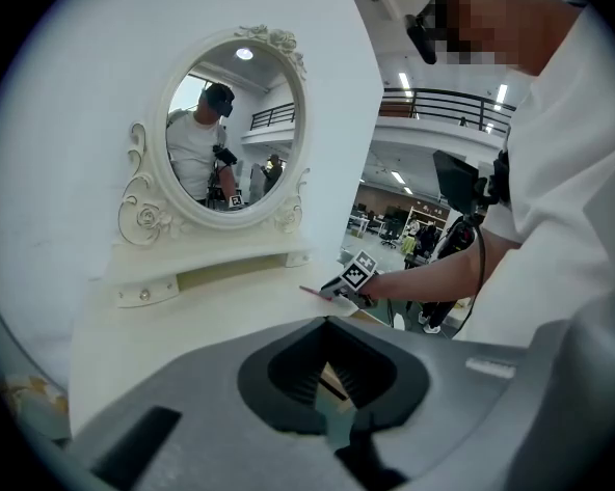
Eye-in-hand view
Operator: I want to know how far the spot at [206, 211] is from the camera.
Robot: Looks like 17.6 in.
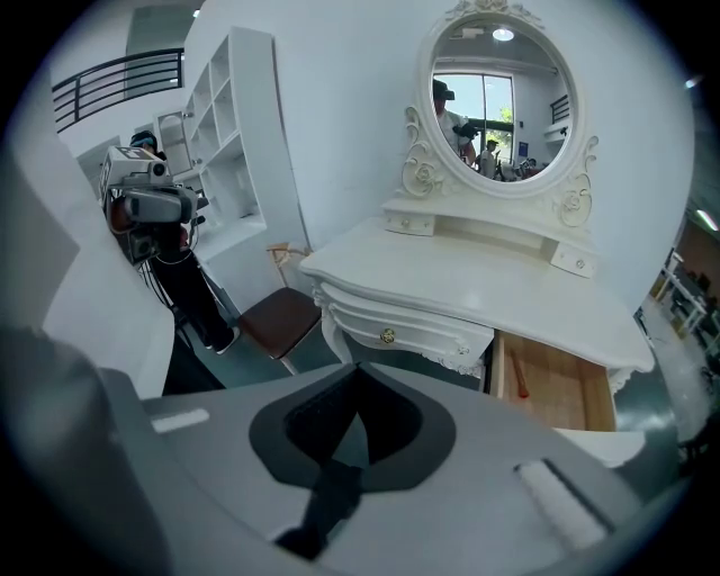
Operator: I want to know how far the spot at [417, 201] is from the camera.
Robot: Looks like 21.7 in.
